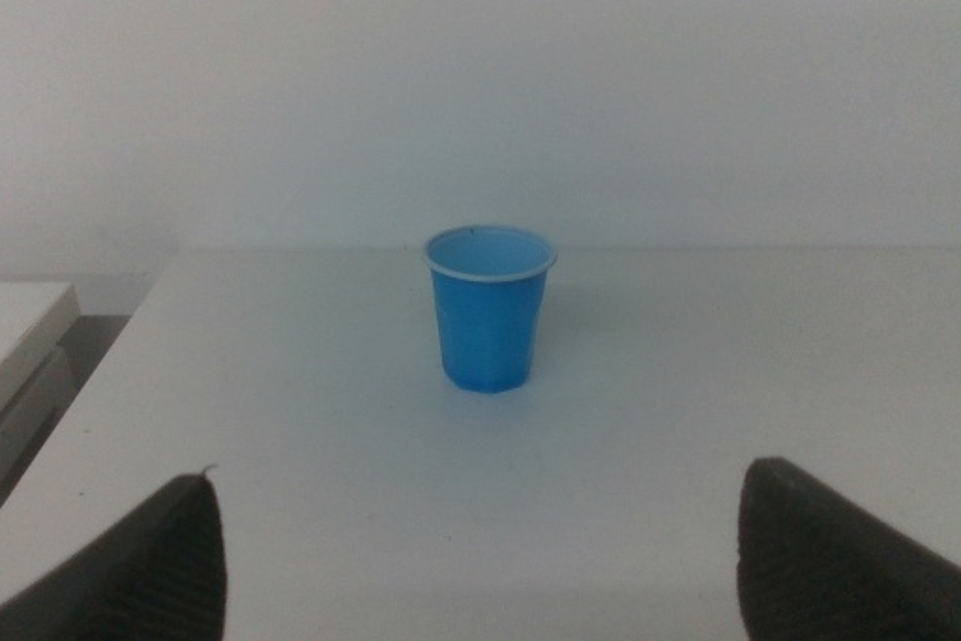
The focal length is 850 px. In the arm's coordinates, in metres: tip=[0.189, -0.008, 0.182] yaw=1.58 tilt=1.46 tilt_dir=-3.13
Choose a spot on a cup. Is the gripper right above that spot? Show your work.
Cup: at (489, 308)
Going straight down, the gripper lands: below the image
Error right in the image ≈ 0.017 m
Error up in the image ≈ 0.289 m
Image right, in the arm's axes = (cos(yaw), sin(yaw)) = (cos(1.58), sin(1.58)) = (-0.009, 1.000)
Image up, in the arm's axes = (-sin(yaw), cos(yaw)) = (-1.000, -0.009)
Move = error right · image right + error up · image up = 0.017 · (-0.009, 1.000) + 0.289 · (-1.000, -0.009) = (-0.289, 0.014) m
Goal = tip + move = (0.189, -0.008) + (-0.289, 0.014) = (-0.100, 0.006) m
Length of the move = √((-0.289)² + 0.014²) = 0.289 m
Lined up (within 0.02 m)? 0.289 ≥ 0.02, so no
